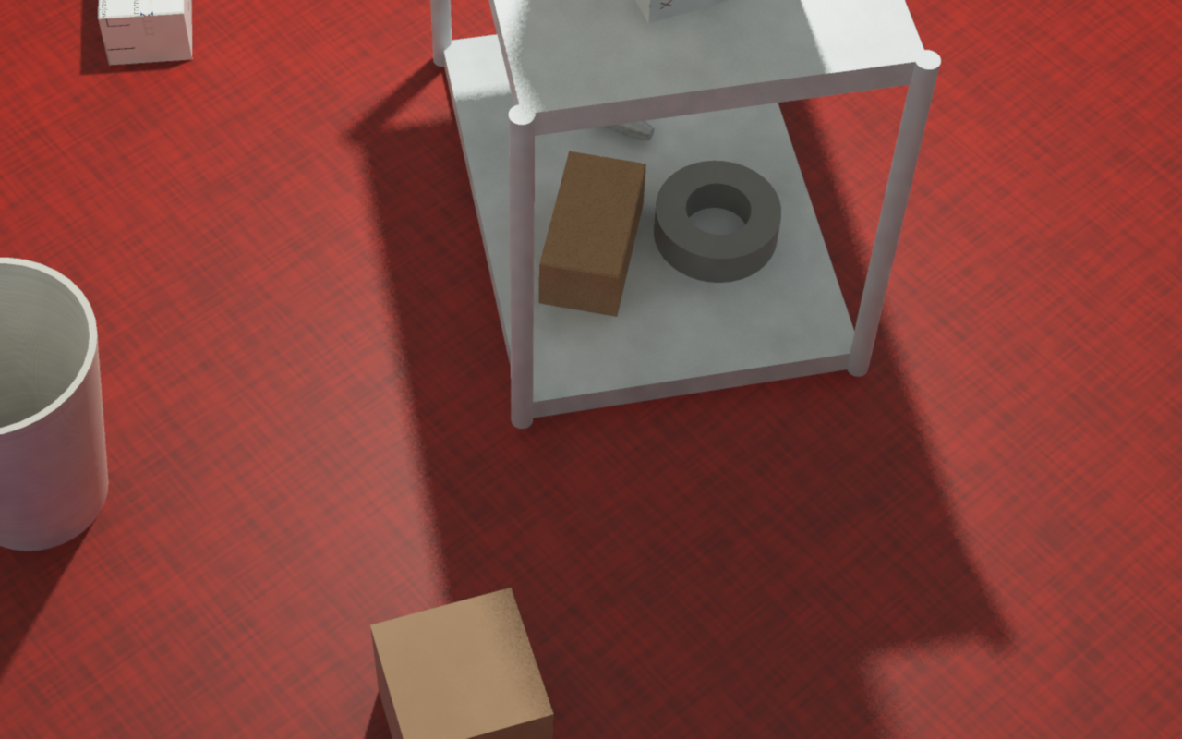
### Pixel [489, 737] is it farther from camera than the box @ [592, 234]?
Nope

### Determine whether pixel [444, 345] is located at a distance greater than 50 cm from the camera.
Yep

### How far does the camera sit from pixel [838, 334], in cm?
Around 101.1 cm

